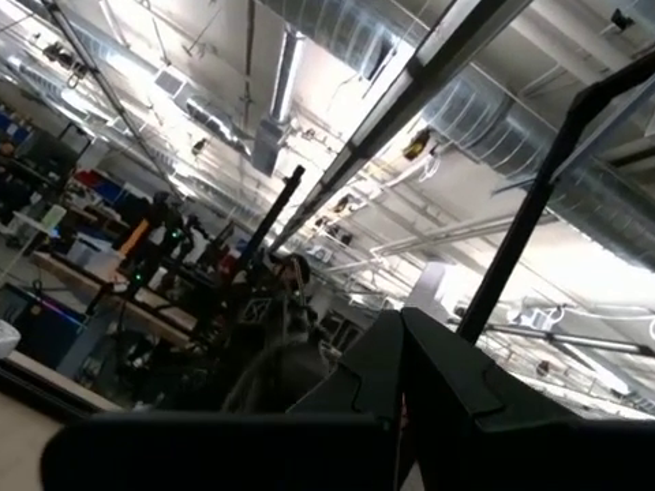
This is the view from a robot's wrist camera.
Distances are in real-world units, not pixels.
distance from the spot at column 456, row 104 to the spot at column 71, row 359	2.38 meters.
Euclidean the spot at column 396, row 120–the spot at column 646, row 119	1.21 meters.
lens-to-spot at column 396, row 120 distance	2.38 meters.
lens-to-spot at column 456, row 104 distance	2.45 meters.
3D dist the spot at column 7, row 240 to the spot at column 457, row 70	4.59 meters.
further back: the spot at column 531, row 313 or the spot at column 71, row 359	The spot at column 531, row 313.
